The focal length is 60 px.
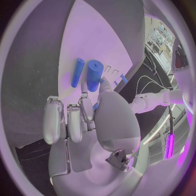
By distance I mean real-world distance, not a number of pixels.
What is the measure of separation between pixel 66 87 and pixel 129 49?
251 millimetres

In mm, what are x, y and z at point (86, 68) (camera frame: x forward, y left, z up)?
(121, 22, 55)

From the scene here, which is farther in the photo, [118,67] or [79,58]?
[118,67]

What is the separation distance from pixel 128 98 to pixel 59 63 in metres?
0.899

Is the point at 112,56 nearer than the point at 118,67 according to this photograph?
Yes

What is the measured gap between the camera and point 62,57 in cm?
7.1

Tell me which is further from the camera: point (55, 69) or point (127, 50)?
point (127, 50)

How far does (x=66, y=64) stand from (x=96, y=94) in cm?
19.2

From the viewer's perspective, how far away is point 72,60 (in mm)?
86

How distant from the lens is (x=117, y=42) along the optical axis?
0.111m

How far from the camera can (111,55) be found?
0.450 ft

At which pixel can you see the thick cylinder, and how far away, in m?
[94,75], 0.107 m

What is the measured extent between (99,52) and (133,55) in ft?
0.774

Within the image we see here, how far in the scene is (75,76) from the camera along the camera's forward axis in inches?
3.92

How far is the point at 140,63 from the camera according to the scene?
40.5 centimetres

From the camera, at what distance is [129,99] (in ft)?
2.525

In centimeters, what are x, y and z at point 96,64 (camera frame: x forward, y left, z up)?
(10.5, 0.0, 5.4)

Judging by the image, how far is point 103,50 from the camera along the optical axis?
0.110m

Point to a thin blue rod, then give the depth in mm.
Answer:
[77,72], 95 mm
